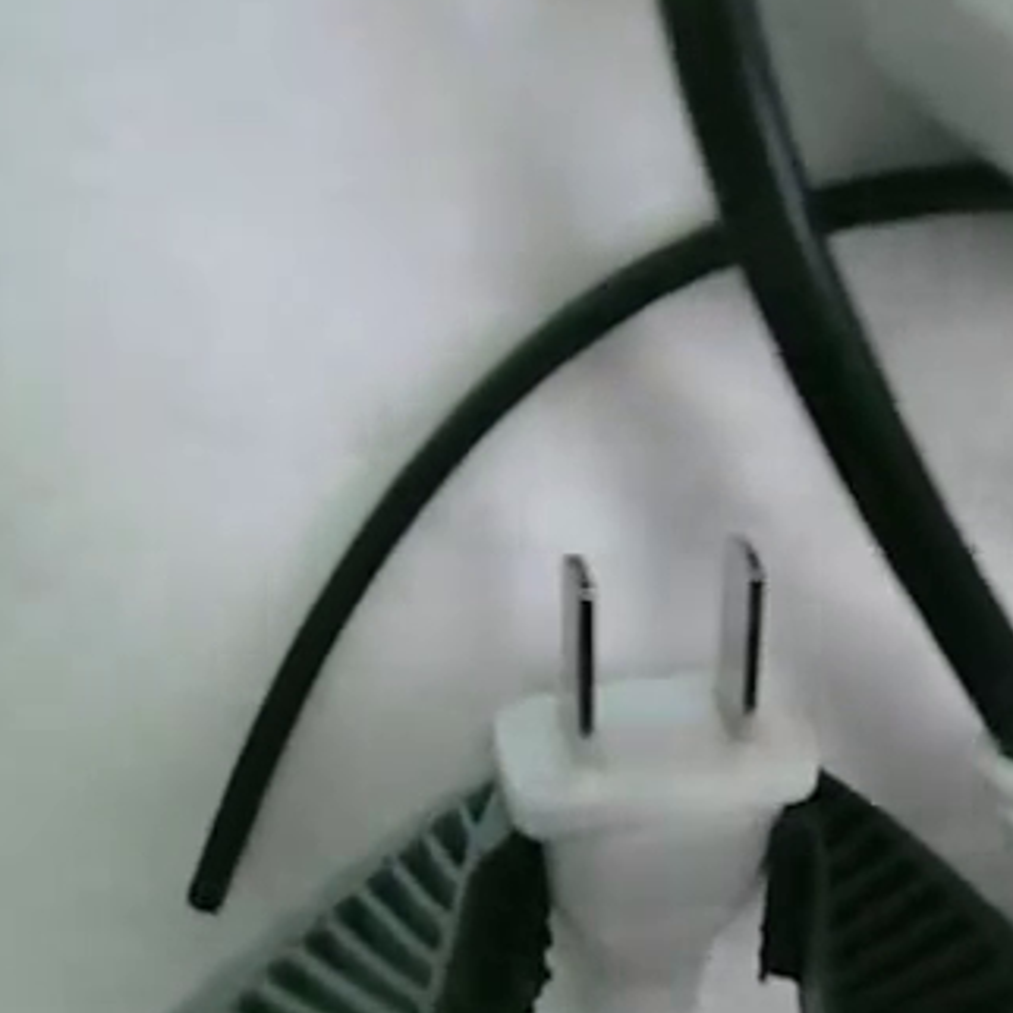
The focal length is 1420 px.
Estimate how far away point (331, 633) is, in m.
0.120
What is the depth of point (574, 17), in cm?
10.3
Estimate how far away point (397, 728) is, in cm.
12.4
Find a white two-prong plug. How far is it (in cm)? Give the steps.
Pixel: (652, 788)
Opposite edges: (547, 845), (817, 761)
Size in the image = √((817 − 547)² + (845 − 761)²) = 283 px
Physical size ≈ 2.2 cm
Distance from the camera = focal length × physical size / size in the image = 1420 × 2.2 / 283 = 11.0 cm
